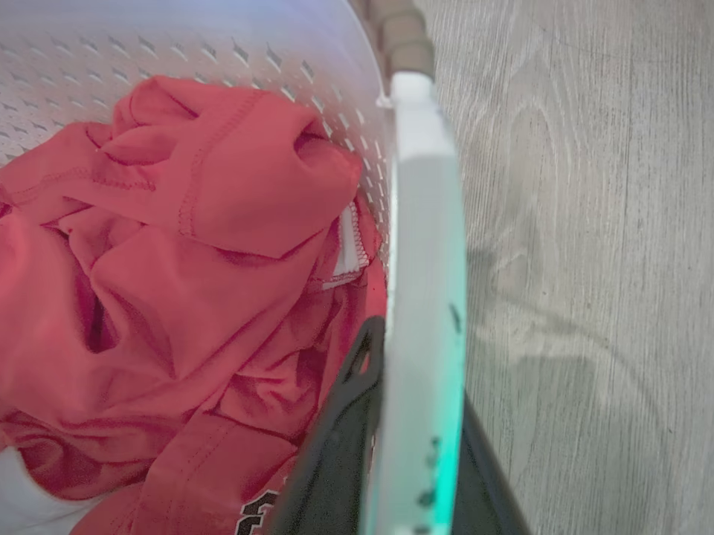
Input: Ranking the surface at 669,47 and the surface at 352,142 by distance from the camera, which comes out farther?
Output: The more distant is the surface at 669,47.
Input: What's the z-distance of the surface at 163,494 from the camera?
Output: Roughly 15 cm.
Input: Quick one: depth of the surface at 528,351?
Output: That's 23 cm.
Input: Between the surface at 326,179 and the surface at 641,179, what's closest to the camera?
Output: The surface at 326,179 is the nearer one.
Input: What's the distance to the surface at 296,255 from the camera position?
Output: 15 cm.
